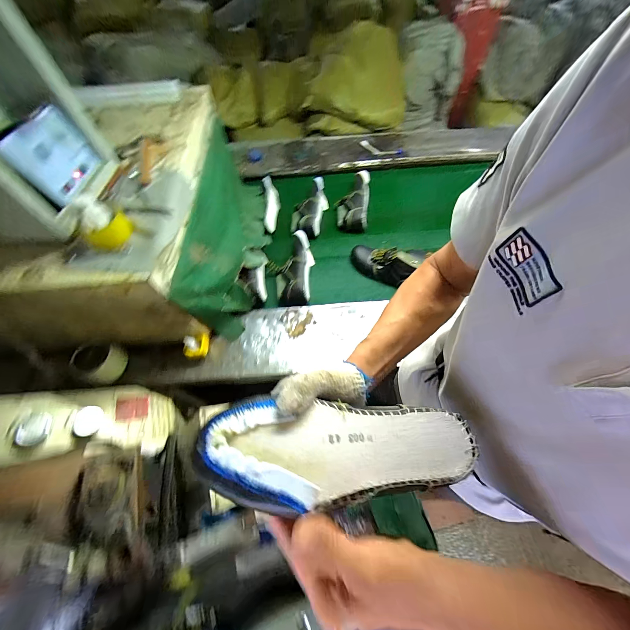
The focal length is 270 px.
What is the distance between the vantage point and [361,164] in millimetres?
1239

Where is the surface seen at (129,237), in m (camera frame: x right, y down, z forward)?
(-0.438, -0.183, 0.637)

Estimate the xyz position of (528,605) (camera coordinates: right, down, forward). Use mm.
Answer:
(187, 254, 236)

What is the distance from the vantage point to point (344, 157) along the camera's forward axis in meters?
1.34

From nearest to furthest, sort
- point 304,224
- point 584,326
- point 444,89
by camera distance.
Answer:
point 584,326 → point 304,224 → point 444,89

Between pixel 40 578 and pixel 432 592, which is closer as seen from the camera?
pixel 432 592

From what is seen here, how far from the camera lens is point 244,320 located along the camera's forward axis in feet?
3.00

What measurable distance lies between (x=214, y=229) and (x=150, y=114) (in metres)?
0.49

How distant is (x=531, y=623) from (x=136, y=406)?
90.8 centimetres

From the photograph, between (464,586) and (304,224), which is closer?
(464,586)

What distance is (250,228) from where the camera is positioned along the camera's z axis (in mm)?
1048

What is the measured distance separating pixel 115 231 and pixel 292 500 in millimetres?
678

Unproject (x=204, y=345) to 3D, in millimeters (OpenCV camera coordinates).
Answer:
(-340, 94, 830)

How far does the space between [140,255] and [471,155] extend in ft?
4.67

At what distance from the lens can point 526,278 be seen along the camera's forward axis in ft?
0.73

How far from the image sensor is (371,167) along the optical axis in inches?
48.42

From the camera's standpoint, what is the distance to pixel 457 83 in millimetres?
1797

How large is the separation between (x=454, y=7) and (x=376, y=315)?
206.1 centimetres

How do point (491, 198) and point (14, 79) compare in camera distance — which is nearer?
point (491, 198)

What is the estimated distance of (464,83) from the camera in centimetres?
181.5

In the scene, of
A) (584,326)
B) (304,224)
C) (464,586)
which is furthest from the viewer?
(304,224)

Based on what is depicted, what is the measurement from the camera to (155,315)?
72.4 cm

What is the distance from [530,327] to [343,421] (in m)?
0.18
